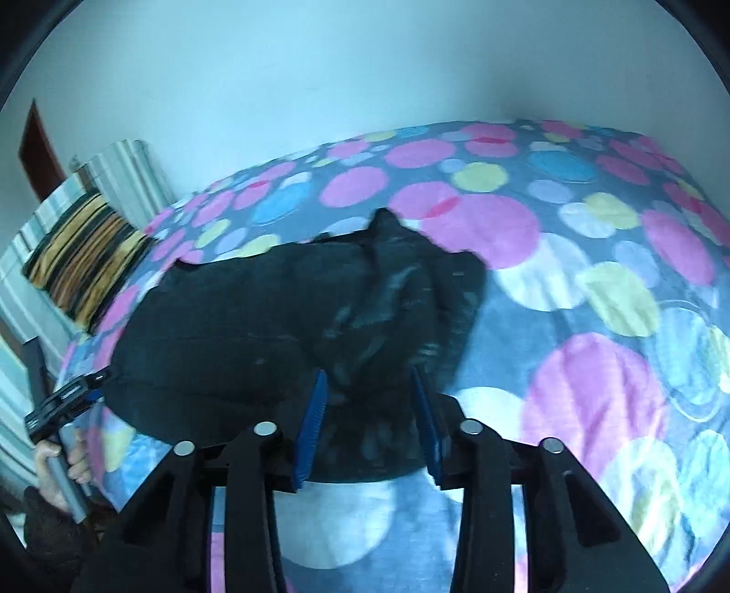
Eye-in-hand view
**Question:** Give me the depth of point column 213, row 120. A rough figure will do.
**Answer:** 706 mm

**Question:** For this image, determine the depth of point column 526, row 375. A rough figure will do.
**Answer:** 193 mm

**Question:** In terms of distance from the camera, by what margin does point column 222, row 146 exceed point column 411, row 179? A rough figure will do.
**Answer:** 326 mm

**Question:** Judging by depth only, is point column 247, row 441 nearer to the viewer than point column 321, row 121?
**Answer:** Yep

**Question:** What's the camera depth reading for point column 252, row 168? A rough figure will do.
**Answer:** 828 mm

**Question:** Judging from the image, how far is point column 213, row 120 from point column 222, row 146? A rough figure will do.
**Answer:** 110 mm

